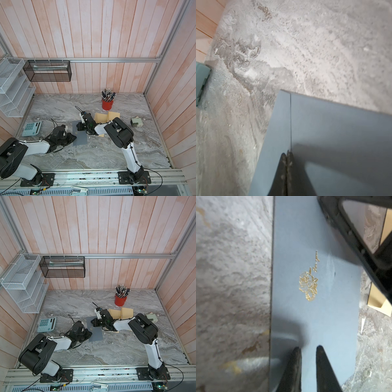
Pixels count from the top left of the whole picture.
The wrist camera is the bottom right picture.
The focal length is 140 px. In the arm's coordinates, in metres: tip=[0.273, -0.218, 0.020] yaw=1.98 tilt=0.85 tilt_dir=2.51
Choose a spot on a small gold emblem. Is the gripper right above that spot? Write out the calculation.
Small gold emblem: at (308, 285)
Going straight down, the gripper lands at: (303, 348)
Gap right in the image ≈ 0.004 m
Gap up in the image ≈ 0.044 m
Image right, in the arm's axes = (cos(yaw), sin(yaw)) = (cos(1.98), sin(1.98)) = (-0.398, 0.917)
Image up, in the arm's axes = (-sin(yaw), cos(yaw)) = (-0.917, -0.398)
Move = gap right * image right + gap up * image up = 0.004 * (-0.398, 0.917) + 0.044 * (-0.917, -0.398) = (-0.042, -0.014) m
Goal = tip + move = (0.273, -0.218) + (-0.042, -0.014) = (0.231, -0.232) m
Distance to move = sqrt((-0.042)^2 + (-0.014)^2) = 0.044 m
Lined up (within 0.02 m)? 0.044 >= 0.02, so no
